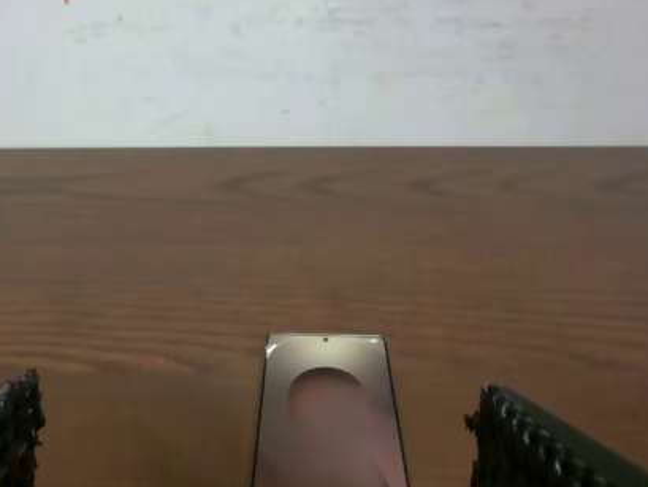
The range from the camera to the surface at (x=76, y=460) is 26.0 cm.
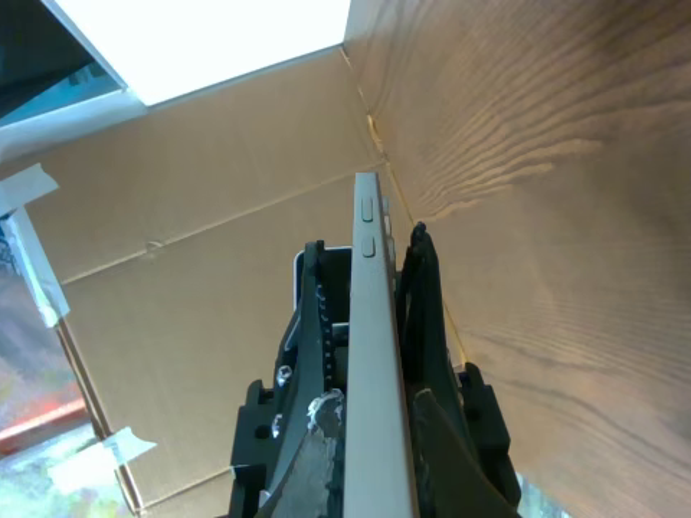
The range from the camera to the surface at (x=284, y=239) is 77.3 cm.
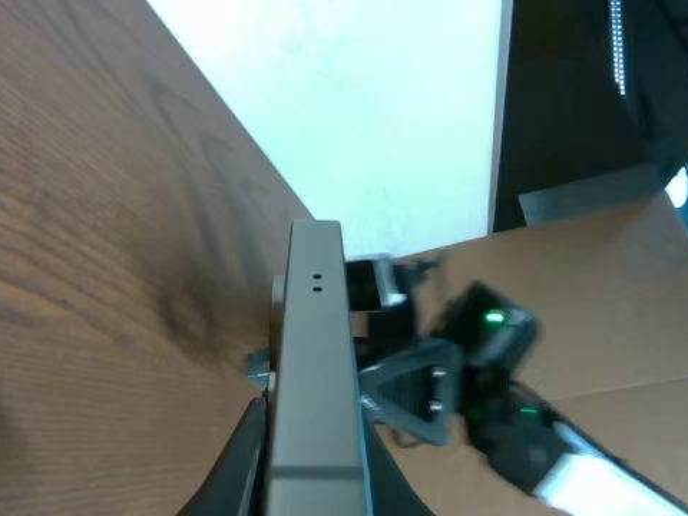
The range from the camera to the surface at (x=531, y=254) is 113.4 cm.
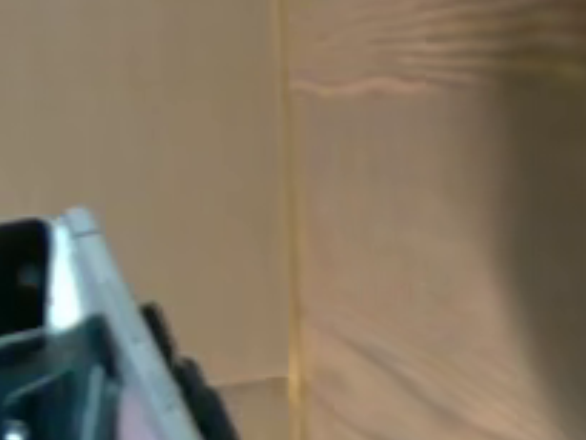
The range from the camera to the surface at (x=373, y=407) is 66.4 cm.
